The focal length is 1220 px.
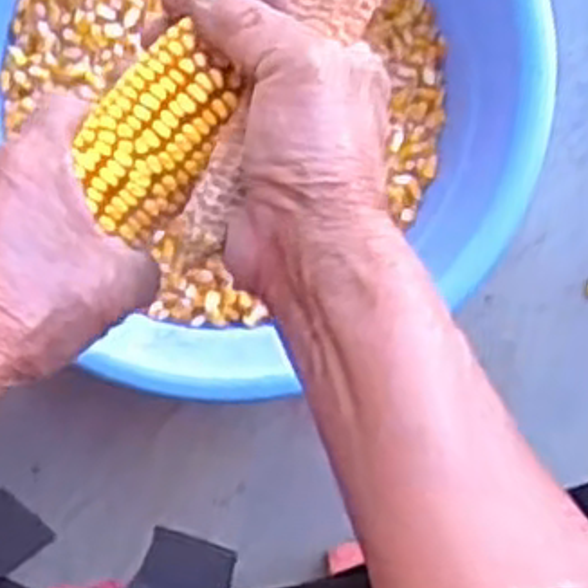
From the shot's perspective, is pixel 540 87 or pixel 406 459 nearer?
pixel 406 459

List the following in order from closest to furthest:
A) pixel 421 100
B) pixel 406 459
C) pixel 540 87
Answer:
pixel 406 459 → pixel 540 87 → pixel 421 100

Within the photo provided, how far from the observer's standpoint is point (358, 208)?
0.403 metres

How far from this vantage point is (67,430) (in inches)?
27.62

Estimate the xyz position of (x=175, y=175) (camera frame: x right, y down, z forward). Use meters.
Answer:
(-0.043, -0.043, 0.443)

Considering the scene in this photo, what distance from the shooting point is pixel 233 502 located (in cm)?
71.3

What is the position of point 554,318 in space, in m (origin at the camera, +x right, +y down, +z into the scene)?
(0.149, 0.014, 0.714)

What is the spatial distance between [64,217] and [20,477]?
31.9cm

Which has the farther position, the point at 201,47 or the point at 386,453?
the point at 201,47

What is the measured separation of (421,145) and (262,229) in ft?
0.918

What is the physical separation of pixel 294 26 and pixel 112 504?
384 millimetres

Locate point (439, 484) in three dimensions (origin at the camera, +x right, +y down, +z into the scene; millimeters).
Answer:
(42, 56, 365)

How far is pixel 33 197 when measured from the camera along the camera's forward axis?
0.420m

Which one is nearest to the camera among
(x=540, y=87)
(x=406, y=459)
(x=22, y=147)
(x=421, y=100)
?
(x=406, y=459)

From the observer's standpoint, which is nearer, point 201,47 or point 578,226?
point 201,47

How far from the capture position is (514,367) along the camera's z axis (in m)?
0.716

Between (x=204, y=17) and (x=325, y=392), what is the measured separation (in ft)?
0.454

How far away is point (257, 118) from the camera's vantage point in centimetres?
40.7

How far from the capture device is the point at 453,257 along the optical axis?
0.603 meters

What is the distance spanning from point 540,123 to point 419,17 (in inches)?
4.29

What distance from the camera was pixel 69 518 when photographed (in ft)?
2.347

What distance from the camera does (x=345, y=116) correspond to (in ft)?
1.338

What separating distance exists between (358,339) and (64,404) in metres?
0.345
